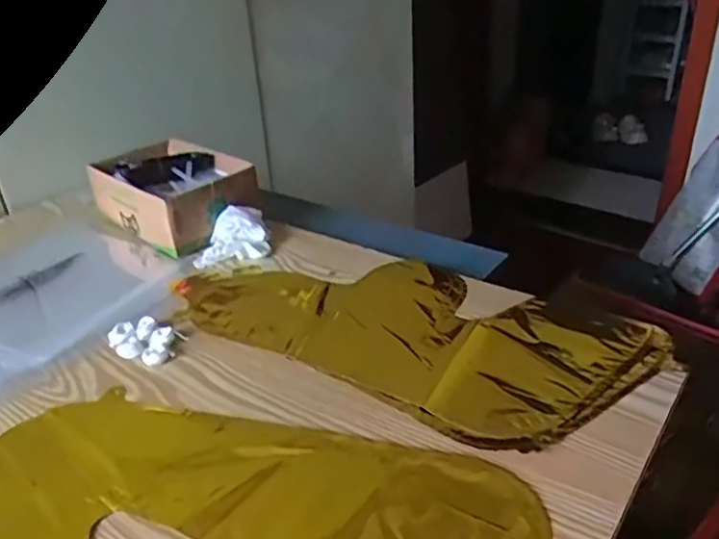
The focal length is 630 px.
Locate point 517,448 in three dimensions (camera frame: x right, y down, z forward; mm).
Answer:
(105, 119, 419)

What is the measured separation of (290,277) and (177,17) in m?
0.678

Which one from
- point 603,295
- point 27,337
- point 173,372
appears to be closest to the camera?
point 173,372

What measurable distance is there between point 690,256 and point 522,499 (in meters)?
1.962

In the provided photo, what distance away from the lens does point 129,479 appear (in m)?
0.422

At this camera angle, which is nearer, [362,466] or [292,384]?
[362,466]

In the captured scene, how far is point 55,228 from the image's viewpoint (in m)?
0.790

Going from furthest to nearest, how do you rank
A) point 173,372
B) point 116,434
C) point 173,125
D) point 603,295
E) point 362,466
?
1. point 173,125
2. point 603,295
3. point 173,372
4. point 116,434
5. point 362,466

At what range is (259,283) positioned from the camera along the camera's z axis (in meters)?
0.633

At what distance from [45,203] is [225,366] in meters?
0.524

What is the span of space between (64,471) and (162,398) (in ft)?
0.282

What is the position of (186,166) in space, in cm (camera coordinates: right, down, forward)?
(-20.7, -12.3, 75.3)

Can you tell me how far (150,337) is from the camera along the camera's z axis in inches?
21.86

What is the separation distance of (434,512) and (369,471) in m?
0.053

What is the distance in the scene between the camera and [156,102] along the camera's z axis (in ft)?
3.904

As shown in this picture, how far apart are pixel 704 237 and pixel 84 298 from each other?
195.0 cm

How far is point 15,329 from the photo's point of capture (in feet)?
1.979

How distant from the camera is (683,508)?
2.455 ft

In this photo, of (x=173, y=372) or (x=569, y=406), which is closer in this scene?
(x=569, y=406)

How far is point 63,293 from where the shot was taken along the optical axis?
2.166 feet

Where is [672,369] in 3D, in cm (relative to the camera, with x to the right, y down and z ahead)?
(24.2, 7.7, 48.7)

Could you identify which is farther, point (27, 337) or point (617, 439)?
point (27, 337)

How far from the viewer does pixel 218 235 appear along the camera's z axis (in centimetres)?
70.7
